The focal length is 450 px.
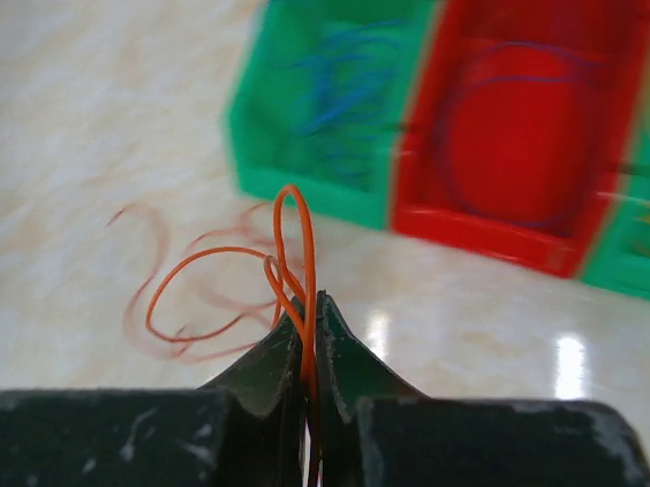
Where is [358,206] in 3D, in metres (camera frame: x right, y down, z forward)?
(0.023, -0.025, 0.310)

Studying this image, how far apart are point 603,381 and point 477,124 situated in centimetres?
19.3

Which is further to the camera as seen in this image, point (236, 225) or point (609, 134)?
point (236, 225)

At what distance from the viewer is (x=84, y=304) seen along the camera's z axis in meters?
0.408

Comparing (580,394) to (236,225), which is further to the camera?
(236,225)

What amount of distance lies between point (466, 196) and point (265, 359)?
0.268 m

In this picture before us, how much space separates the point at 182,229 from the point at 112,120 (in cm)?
14.5

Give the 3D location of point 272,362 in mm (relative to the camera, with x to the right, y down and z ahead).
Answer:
(-10, 23, 89)

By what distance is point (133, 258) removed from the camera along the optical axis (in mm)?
403

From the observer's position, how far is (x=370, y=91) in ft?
1.192

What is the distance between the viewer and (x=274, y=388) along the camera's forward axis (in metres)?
0.075

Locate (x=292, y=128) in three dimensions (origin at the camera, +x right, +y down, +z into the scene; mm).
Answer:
(-27, -94, 367)

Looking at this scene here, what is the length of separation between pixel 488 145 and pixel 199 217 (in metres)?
0.240

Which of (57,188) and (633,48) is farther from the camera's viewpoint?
(57,188)

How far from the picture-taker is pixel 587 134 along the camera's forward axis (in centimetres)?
31.0

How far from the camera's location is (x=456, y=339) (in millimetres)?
314

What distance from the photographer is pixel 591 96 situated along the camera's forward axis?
0.313 meters

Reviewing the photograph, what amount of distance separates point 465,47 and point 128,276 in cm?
33.7

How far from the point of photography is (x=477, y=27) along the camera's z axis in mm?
328

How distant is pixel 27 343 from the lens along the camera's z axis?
0.419m

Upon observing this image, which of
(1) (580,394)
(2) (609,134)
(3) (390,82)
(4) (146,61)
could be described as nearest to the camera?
(2) (609,134)

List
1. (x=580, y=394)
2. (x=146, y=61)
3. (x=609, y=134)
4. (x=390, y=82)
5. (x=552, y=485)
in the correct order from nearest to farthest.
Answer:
(x=552, y=485) → (x=609, y=134) → (x=580, y=394) → (x=390, y=82) → (x=146, y=61)

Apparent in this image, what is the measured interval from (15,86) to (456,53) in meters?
0.467
